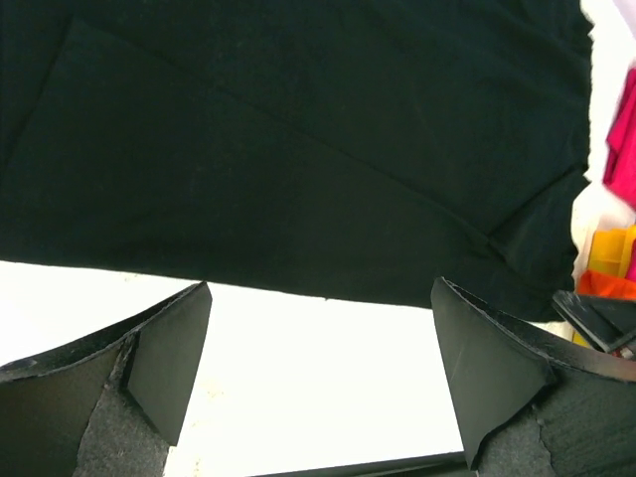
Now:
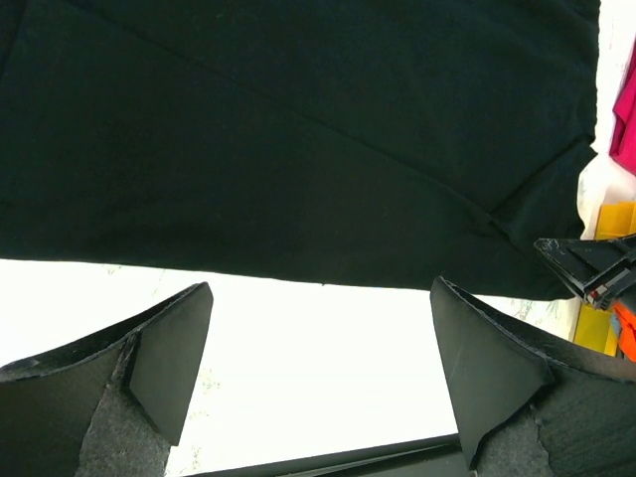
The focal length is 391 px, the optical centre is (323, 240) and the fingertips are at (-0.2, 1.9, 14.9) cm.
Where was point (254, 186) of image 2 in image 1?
[264, 202]
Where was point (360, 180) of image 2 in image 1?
[364, 200]
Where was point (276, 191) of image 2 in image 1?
[284, 208]
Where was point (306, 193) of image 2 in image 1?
[312, 211]
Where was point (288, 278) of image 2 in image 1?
[292, 292]
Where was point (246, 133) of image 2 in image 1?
[259, 153]
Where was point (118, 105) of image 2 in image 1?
[143, 124]
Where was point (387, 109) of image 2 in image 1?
[391, 134]
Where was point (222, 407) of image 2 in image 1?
[224, 416]
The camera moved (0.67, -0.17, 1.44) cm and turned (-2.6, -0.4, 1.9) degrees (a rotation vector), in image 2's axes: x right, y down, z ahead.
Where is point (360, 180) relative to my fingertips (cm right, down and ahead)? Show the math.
Match in image 1: (364, 200)
Lens distortion: small
Corrected for the turn = (364, 200) rotated by (2.6, 0.4, -1.9) degrees = (365, 181)
Shift in x = 365 - 360 = 5 px, too small to triangulate
Estimated depth ≈ 35.0 cm
Right of the camera = (x - centre x) · depth / focal length = (360 - 323) · 35.0 / 391 = 3.3 cm
Down from the camera = (y - centre y) · depth / focal length = (180 - 240) · 35.0 / 391 = -5.4 cm
Offset = (right, down, depth) - fingertips = (3.3, -5.4, 35.0) - (-0.2, 1.9, 14.9) = (3.5, -7.3, 20.1) cm
Between the fingers? no
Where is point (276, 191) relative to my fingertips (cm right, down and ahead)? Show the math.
Match in image 1: (284, 208)
Lens distortion: small
Corrected for the turn = (284, 208) rotated by (2.6, 0.4, -1.9) degrees = (285, 191)
Shift in x = 285 - 276 = 9 px, too small to triangulate
Estimated depth ≈ 30.6 cm
Right of the camera = (x - centre x) · depth / focal length = (276 - 323) · 30.6 / 391 = -3.7 cm
Down from the camera = (y - centre y) · depth / focal length = (191 - 240) · 30.6 / 391 = -3.8 cm
Offset = (right, down, depth) - fingertips = (-3.7, -3.8, 30.6) - (-0.2, 1.9, 14.9) = (-3.5, -5.7, 15.7) cm
Between the fingers? no
